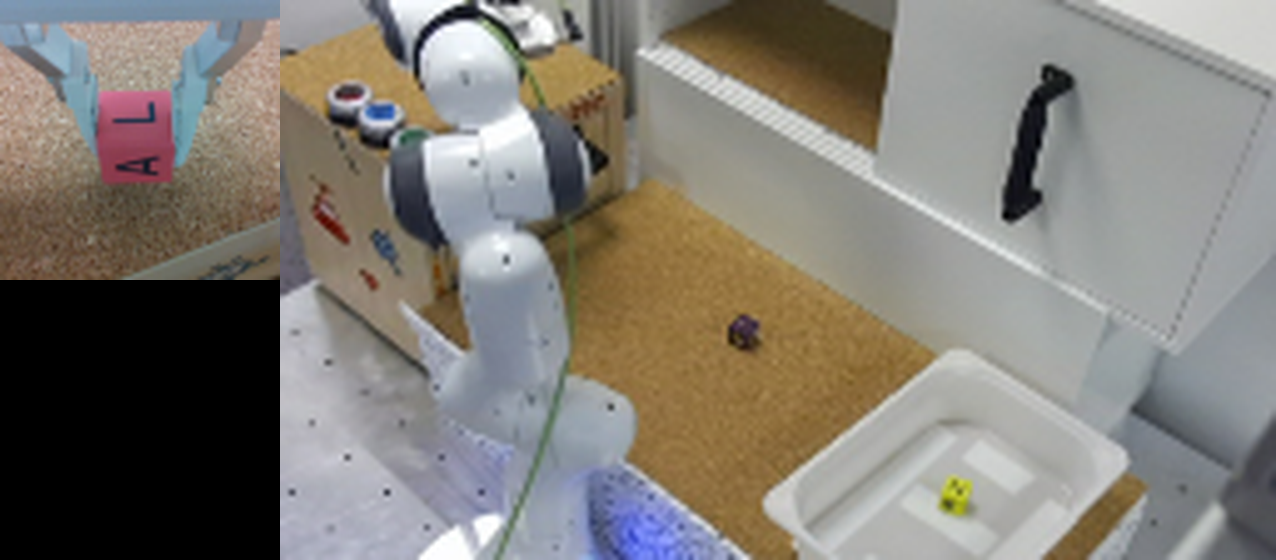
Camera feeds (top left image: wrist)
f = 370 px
Comparing how far the spot at pixel (89,29) and the brighter pink cube located at (138,138) are from the camera, the nearer is the brighter pink cube located at (138,138).
Depth comparison of the spot at pixel (243,162) and the spot at pixel (274,243): the farther is the spot at pixel (274,243).
Between the spot at pixel (274,176) and the spot at pixel (47,278), the one that lies farther from the camera is the spot at pixel (274,176).
Between the spot at pixel (243,162) and the brighter pink cube located at (138,138), the distance is 8.0cm.
Along the camera's viewing axis, the spot at pixel (124,173) is 18.8cm out.
The distance from the camera to the spot at pixel (89,183) is 21.1cm.
The real-world distance between the spot at pixel (124,173) and the spot at pixel (274,243) is approximately 13.0cm.
